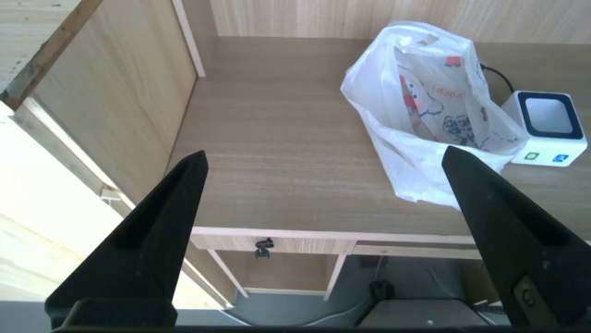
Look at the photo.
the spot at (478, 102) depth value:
51.9 centimeters
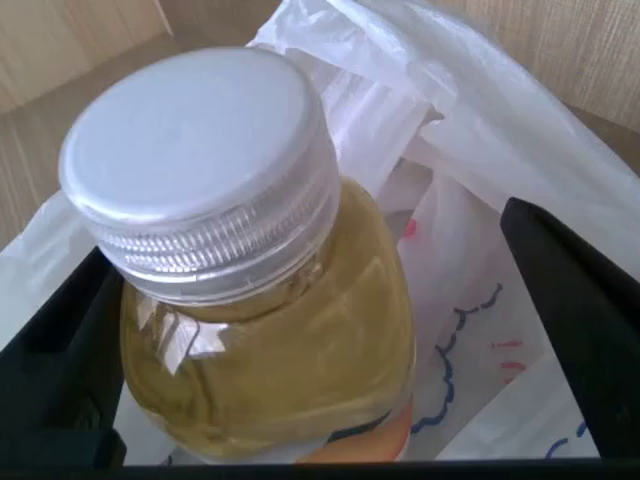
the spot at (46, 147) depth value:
39.1 centimeters
